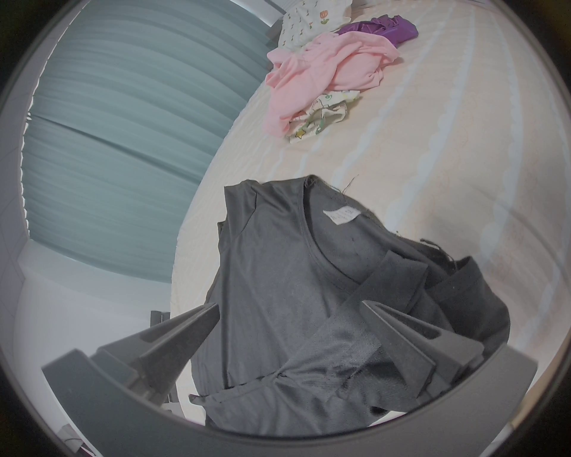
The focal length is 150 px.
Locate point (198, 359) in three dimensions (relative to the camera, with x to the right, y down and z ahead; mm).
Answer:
(-240, 361, 309)

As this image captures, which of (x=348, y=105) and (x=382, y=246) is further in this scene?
(x=348, y=105)

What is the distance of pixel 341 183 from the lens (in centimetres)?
16.6

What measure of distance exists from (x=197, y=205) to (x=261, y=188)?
0.770m

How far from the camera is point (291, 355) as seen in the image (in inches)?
5.51

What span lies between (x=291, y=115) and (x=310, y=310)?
0.274m

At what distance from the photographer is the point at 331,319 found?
4.96 inches

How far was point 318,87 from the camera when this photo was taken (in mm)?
184

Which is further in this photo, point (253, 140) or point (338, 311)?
point (253, 140)

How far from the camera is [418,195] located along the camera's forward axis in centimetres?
10.5

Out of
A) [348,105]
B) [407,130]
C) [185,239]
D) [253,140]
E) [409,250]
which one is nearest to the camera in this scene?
[409,250]

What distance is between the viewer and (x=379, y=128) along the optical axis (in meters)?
0.145

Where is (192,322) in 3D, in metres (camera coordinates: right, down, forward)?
(-0.047, 0.047, 0.063)

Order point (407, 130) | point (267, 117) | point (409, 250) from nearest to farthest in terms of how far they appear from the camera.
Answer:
point (409, 250) < point (407, 130) < point (267, 117)

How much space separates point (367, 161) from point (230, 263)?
283mm

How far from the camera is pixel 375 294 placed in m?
0.107

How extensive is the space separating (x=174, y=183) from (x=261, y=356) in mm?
1639

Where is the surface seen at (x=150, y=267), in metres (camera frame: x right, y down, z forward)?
(-1.890, 0.550, 1.692)

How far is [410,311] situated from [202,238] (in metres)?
0.610

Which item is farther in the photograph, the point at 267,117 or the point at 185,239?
the point at 185,239

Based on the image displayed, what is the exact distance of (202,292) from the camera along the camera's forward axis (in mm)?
398

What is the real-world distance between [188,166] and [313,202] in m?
1.520

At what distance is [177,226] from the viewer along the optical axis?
1570 mm
